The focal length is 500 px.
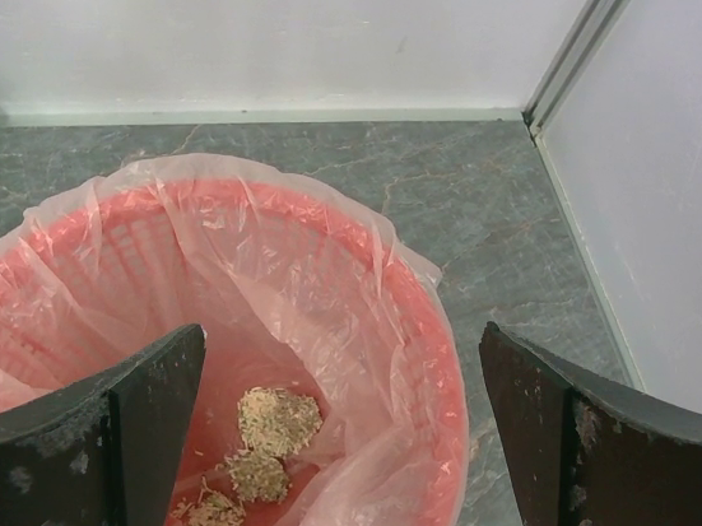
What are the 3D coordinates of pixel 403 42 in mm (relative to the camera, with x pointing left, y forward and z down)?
(-60, 580, -255)

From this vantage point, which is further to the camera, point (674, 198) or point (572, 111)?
point (572, 111)

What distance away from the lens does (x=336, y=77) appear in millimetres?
609

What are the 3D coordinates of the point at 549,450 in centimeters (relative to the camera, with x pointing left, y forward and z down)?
(-4.1, 10.1, 3.8)

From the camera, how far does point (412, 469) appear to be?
22.9 cm

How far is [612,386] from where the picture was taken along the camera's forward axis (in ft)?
0.31

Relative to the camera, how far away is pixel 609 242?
591 millimetres

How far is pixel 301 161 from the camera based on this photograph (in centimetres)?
58.6

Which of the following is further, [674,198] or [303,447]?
[674,198]

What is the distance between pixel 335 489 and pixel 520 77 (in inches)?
23.23

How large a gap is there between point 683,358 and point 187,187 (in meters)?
0.49

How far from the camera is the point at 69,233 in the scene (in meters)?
0.26

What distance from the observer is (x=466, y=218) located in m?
0.57

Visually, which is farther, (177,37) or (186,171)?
(177,37)

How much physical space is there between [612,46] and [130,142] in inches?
21.94

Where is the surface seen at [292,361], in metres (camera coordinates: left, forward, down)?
(0.048, 0.406, 0.081)

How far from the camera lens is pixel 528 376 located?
0.369 feet

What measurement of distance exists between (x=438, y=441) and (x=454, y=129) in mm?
494

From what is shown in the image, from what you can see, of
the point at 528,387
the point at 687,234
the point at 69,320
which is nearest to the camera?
the point at 528,387

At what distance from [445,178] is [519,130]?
144mm

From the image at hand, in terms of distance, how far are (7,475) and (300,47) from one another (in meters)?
0.57

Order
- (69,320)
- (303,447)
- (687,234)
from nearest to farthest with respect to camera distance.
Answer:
1. (69,320)
2. (303,447)
3. (687,234)

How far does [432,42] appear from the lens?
587 mm
